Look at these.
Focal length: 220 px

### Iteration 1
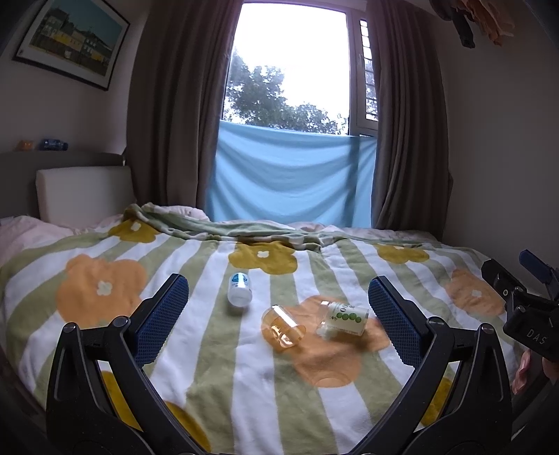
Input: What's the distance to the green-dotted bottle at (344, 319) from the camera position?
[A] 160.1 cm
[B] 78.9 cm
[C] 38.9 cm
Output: C
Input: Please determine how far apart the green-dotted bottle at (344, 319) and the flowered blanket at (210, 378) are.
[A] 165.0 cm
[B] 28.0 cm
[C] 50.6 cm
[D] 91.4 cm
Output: B

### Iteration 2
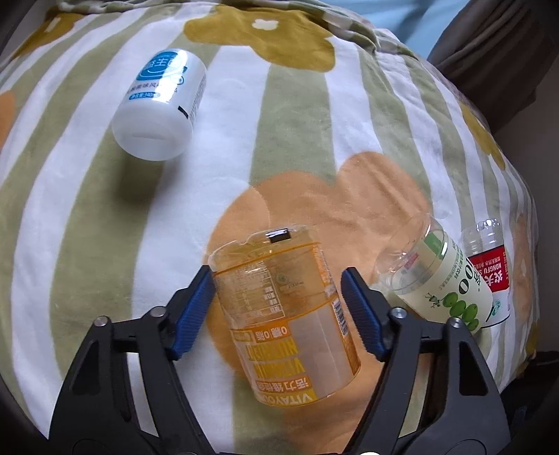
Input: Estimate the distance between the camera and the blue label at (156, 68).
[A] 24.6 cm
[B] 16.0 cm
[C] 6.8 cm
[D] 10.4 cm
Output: D
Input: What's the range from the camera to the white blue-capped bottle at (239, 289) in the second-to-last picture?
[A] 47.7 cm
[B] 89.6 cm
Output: A

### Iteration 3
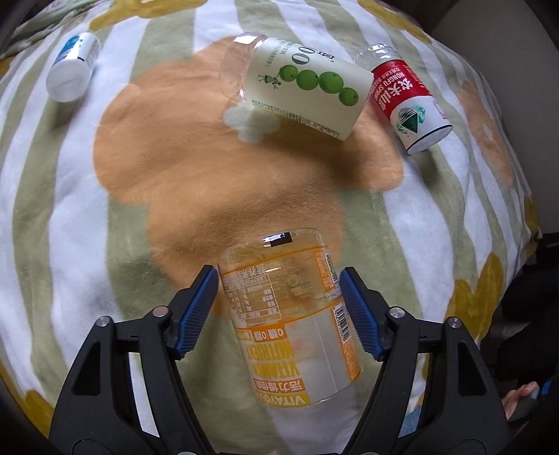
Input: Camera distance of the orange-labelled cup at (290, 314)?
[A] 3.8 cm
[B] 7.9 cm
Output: B
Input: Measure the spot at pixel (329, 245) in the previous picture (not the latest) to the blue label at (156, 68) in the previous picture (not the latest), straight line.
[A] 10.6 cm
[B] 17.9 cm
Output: B
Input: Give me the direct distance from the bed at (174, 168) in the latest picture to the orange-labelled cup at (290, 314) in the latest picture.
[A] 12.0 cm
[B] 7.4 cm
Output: A

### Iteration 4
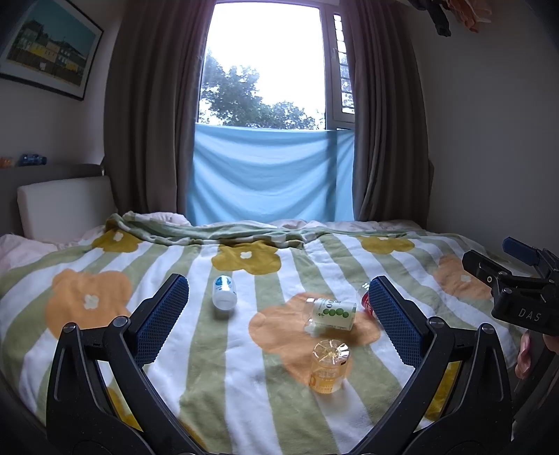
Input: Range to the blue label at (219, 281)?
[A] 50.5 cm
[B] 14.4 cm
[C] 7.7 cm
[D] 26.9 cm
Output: A
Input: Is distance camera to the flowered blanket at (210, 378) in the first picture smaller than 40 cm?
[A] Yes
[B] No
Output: A
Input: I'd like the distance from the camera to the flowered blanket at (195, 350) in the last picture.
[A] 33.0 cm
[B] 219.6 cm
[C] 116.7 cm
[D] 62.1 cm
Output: A
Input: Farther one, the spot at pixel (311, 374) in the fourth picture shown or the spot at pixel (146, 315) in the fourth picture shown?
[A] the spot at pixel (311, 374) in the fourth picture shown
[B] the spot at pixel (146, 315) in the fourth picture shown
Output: A
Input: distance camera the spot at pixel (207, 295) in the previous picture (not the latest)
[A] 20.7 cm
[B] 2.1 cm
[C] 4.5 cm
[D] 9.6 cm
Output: D
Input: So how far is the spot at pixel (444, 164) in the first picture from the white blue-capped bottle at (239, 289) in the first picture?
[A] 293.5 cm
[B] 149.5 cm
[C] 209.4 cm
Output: B
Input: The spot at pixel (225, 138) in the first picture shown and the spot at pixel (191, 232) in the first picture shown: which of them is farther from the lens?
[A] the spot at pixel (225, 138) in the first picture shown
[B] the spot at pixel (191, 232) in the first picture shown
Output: A
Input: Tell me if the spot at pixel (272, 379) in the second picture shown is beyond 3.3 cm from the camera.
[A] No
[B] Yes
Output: B
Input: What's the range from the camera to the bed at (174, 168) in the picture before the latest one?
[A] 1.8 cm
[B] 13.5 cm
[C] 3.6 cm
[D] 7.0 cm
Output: B
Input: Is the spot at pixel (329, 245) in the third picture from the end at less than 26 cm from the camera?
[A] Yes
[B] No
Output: A
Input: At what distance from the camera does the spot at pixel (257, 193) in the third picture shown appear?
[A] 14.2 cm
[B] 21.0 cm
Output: A
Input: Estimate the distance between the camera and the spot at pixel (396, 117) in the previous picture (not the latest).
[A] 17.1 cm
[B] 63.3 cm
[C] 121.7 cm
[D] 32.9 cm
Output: A
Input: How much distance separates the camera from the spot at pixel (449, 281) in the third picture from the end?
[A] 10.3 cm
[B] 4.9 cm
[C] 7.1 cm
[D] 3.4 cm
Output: A
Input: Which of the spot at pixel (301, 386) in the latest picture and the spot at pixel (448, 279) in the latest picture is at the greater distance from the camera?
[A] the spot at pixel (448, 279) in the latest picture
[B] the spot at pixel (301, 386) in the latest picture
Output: A
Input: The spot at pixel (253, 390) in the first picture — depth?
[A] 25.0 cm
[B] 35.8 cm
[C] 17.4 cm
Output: A
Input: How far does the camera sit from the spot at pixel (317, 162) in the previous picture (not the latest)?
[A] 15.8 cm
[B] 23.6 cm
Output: A
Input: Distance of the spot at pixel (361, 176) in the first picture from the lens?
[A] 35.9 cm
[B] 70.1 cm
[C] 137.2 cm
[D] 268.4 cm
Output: C
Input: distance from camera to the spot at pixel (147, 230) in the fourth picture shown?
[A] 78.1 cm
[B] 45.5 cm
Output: A
